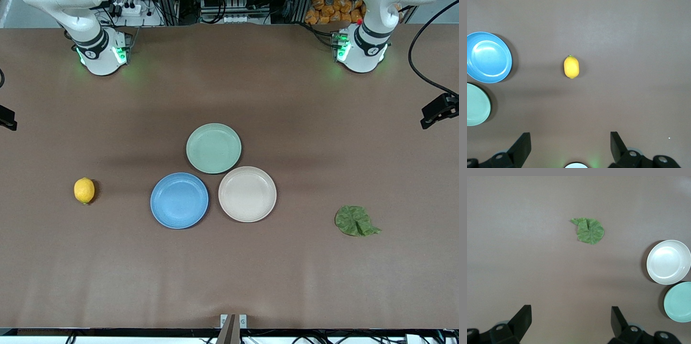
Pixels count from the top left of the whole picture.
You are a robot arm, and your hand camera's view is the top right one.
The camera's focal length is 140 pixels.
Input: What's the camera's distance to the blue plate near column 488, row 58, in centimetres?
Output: 53.9 centimetres
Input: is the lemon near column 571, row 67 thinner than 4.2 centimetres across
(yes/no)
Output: no
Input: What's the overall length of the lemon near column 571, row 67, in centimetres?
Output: 9.2 centimetres
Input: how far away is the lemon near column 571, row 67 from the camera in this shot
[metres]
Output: 0.512 metres
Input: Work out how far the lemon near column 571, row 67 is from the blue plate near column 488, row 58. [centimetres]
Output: 34.1 centimetres
